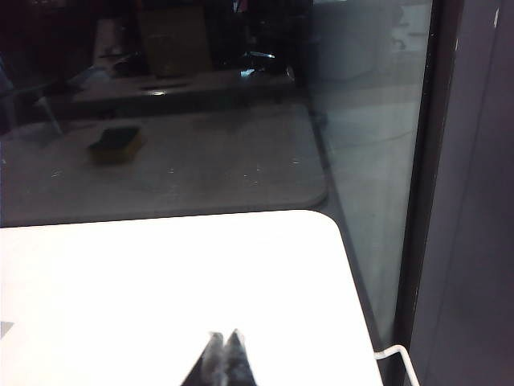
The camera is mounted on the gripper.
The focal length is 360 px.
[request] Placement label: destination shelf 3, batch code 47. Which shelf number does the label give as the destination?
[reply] The label gives shelf 3 as the destination.
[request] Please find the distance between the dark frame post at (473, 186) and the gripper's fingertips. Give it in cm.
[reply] 40.6 centimeters
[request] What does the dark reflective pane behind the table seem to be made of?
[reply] Glass
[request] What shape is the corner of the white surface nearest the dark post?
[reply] Rounded
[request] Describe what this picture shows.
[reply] A bright white tabletop with a rounded corner sits against a dark, reflective glass pane, with a dark upright frame on the right and a white cable near the bottom.
